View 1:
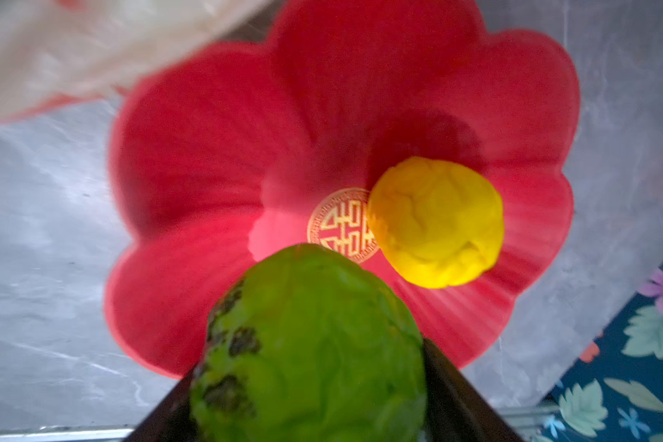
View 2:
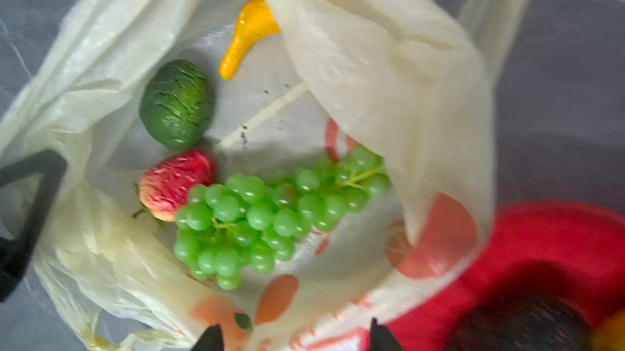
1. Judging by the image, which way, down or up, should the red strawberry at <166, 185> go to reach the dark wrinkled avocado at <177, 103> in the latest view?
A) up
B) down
A) up
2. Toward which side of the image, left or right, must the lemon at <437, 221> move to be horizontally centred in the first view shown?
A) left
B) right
A) left
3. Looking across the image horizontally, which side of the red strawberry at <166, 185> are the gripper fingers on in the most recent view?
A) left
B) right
B) right
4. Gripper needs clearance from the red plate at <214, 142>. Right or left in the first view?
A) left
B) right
B) right
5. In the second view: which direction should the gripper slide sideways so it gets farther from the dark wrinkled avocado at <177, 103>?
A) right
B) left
A) right
